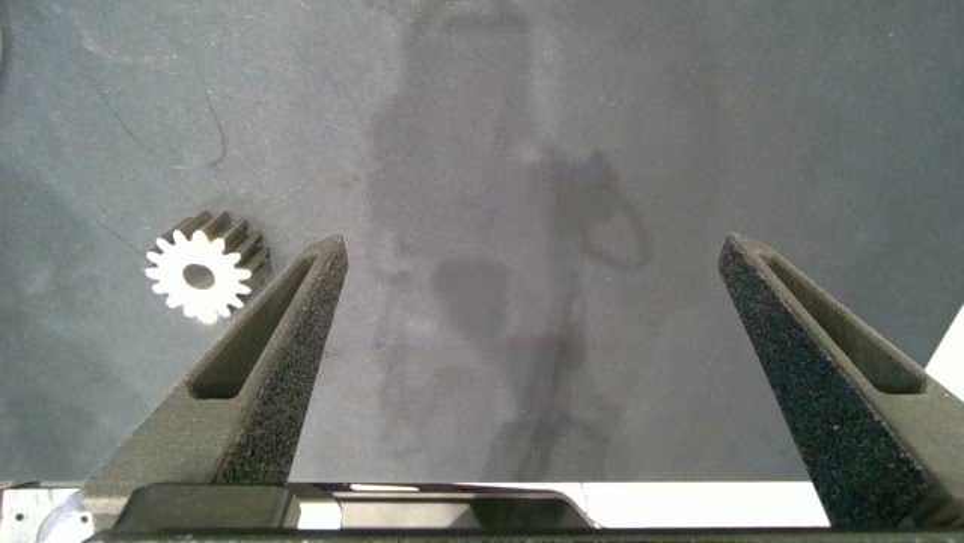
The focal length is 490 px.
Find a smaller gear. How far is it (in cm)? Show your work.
Position in the image: (208, 255)
Edges: (170, 307), (244, 222)
Apparent span = √((244 − 170)² + (307 − 222)²) = 113 px
Physical span ≈ 5.6 cm
Depth = focal length × physical span / apparent span = 490 × 5.6 / 113 = 24.3 cm
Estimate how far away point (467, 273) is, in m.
0.285
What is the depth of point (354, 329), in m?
0.297
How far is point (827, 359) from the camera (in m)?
0.084
